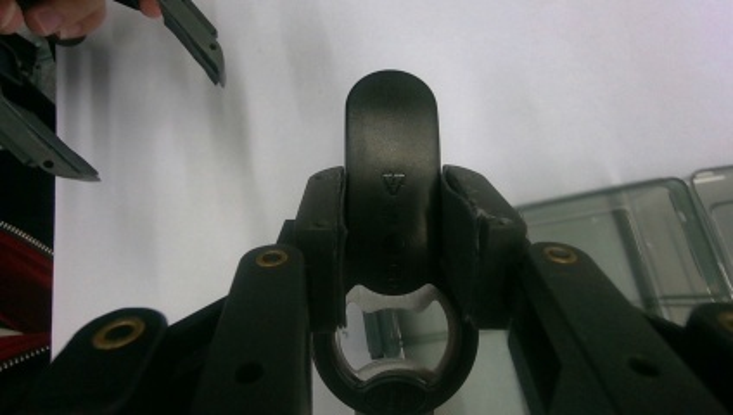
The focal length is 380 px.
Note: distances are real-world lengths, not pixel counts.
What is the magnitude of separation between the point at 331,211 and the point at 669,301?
0.600 ft

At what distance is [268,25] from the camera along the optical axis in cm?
25.0

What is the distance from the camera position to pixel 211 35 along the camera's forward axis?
0.167 m

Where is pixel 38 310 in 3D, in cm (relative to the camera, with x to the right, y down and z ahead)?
(-23.0, 7.3, 26.2)

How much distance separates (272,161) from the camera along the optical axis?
8.90 inches

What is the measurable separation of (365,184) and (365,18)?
0.187 m

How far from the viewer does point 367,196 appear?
3.67 inches

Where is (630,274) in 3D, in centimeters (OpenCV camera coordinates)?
(12.8, 3.3, 18.1)

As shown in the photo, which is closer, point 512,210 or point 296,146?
point 512,210

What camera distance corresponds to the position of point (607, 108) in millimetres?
204

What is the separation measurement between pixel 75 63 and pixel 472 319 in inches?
12.79

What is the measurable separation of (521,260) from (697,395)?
34 millimetres

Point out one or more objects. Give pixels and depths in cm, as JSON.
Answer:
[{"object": "black bottle opener", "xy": [391, 173], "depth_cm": 9.4}]

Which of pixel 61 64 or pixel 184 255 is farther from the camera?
pixel 61 64

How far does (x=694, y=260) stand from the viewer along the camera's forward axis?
0.177 meters

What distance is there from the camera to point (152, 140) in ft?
0.795

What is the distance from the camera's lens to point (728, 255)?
157 millimetres

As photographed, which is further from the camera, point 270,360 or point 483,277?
point 483,277
